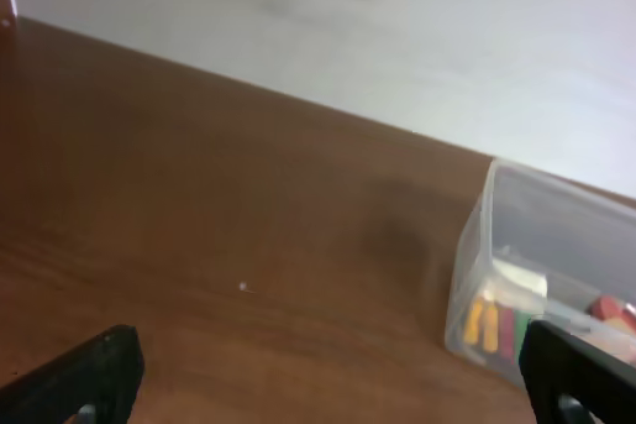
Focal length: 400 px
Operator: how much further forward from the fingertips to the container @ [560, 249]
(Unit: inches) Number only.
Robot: 11.2
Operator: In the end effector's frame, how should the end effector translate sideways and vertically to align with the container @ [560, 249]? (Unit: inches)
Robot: right by 9.3; down by 6.1
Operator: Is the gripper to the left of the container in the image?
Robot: yes
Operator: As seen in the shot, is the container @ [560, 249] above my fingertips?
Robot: yes
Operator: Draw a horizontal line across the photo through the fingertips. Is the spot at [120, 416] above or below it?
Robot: below
